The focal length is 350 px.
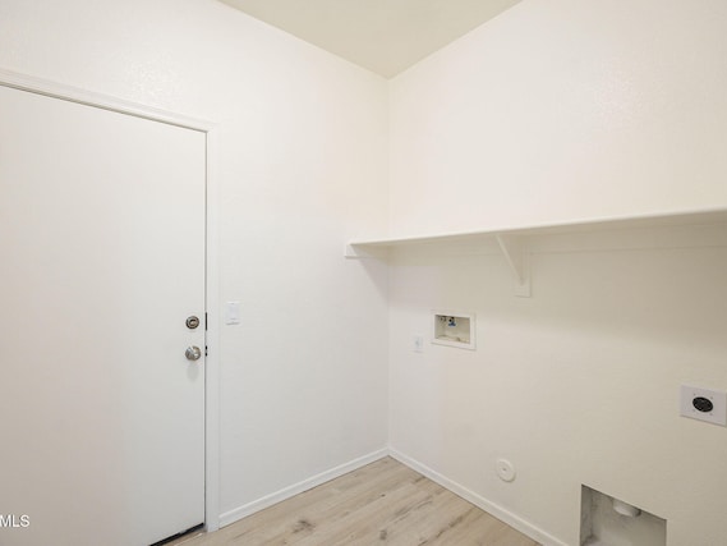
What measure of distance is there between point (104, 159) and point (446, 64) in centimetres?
194

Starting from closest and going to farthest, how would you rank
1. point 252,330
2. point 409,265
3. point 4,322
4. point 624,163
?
point 4,322
point 624,163
point 252,330
point 409,265

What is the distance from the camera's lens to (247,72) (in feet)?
6.06

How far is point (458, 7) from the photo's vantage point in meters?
1.84

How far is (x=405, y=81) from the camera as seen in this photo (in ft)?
7.90

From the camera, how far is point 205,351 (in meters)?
1.70

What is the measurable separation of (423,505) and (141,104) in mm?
2485

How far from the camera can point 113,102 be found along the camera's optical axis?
1433mm

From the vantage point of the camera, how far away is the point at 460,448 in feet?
6.78

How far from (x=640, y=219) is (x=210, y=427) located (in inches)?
78.7

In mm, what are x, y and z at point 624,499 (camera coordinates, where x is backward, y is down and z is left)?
(-1492, 933, -1068)

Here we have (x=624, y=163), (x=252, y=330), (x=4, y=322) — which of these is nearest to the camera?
(x=4, y=322)

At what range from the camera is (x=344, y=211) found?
2.27 meters

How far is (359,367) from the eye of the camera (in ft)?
7.70

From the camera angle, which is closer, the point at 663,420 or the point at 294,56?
the point at 663,420

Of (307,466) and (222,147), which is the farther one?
(307,466)

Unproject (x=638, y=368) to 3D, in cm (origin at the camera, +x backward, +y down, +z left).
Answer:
(-146, 39, -110)

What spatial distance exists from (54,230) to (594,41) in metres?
2.42

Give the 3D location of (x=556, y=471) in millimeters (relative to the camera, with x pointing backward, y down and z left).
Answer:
(-1680, 929, -898)

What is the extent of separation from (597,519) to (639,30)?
6.93 ft

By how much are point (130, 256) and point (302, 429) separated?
133 centimetres

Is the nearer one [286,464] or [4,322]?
[4,322]

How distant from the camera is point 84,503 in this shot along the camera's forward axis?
1400 mm
